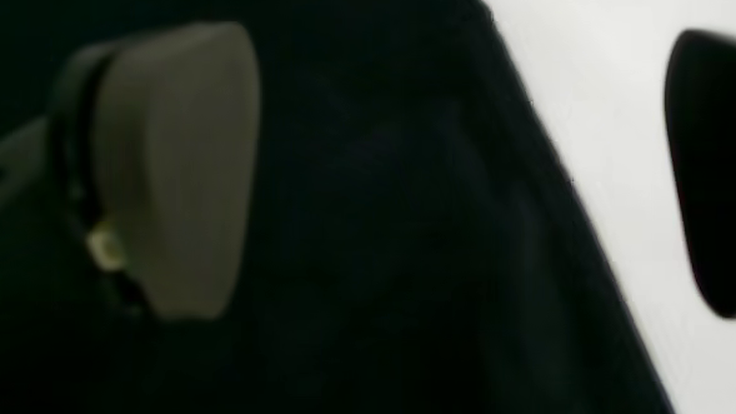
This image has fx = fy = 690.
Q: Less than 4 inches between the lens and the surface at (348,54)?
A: no
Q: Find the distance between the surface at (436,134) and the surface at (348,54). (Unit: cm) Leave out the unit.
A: 4.5
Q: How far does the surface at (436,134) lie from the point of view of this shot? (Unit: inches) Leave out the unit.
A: 8.8
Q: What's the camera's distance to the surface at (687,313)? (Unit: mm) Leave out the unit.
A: 189
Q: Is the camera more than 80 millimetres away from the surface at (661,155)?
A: yes
